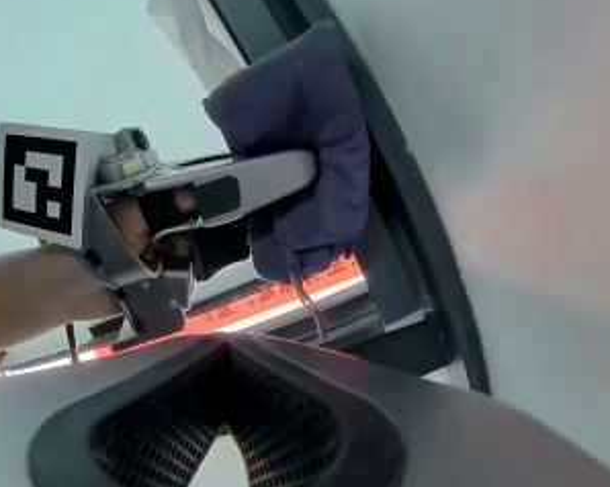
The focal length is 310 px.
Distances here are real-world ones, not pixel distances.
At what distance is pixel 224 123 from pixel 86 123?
0.334 m

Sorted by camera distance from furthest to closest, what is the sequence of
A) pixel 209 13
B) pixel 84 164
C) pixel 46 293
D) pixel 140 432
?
1. pixel 209 13
2. pixel 46 293
3. pixel 84 164
4. pixel 140 432

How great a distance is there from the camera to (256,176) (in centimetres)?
16.6

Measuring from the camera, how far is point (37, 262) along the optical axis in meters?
0.161

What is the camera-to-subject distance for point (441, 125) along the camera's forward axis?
0.162 meters

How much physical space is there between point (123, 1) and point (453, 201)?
0.438 meters

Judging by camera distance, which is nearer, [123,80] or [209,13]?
[209,13]

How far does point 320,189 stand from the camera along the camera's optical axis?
187mm

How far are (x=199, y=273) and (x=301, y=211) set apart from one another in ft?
0.306

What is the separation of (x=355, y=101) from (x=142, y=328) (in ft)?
0.642

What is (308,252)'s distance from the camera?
0.192m

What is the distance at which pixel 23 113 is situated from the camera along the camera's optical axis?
0.322m

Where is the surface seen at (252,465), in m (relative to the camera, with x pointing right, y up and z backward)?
(-0.015, -0.080, -0.101)

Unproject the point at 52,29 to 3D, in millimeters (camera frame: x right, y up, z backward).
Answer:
(-351, 299, -279)

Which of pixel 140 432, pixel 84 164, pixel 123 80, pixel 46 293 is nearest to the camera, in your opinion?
pixel 140 432

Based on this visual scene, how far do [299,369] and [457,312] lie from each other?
0.598ft

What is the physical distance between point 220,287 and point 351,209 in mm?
276

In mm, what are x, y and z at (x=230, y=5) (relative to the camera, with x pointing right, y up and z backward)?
(-48, 172, -178)

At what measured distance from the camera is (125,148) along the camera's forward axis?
171 millimetres

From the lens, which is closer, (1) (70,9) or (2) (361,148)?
(2) (361,148)

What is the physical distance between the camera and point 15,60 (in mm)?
287

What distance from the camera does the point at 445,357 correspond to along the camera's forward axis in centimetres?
27.1

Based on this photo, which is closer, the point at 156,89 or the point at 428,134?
the point at 428,134
